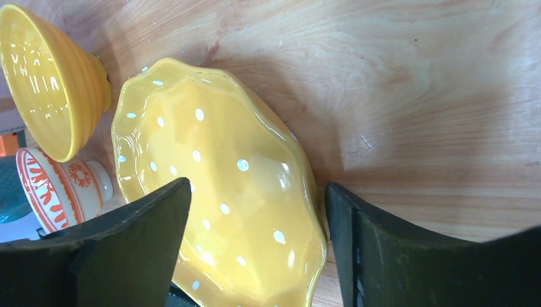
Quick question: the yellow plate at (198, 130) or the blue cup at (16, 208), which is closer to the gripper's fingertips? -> the yellow plate
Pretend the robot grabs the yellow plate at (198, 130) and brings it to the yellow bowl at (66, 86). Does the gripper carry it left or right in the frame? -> left
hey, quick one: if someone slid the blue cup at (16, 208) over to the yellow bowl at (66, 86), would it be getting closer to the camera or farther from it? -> closer
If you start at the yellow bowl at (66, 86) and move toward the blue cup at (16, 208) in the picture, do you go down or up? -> down
